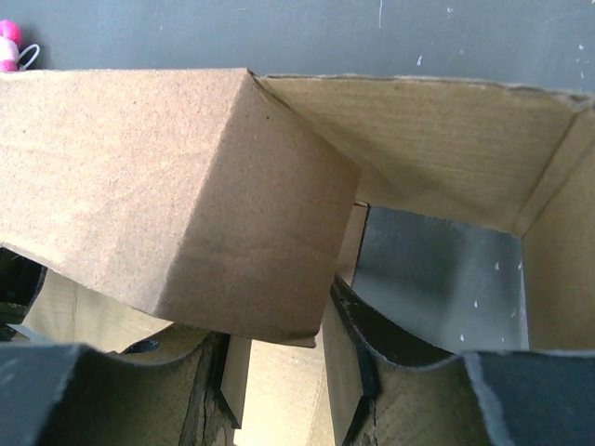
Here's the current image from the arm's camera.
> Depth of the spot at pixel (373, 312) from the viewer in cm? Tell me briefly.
The camera is 10 cm from the spot at pixel (373, 312).
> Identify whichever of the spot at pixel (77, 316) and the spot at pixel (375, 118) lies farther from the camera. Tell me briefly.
The spot at pixel (77, 316) is more distant.
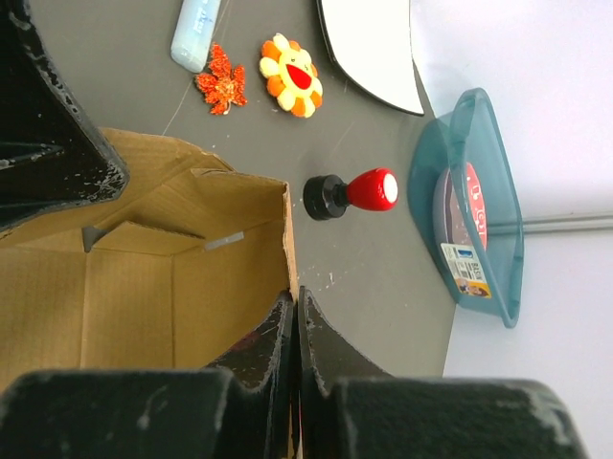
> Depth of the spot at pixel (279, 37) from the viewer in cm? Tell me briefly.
The camera is 31 cm from the spot at pixel (279, 37).
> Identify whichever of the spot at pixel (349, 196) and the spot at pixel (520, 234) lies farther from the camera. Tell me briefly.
The spot at pixel (520, 234) is more distant.
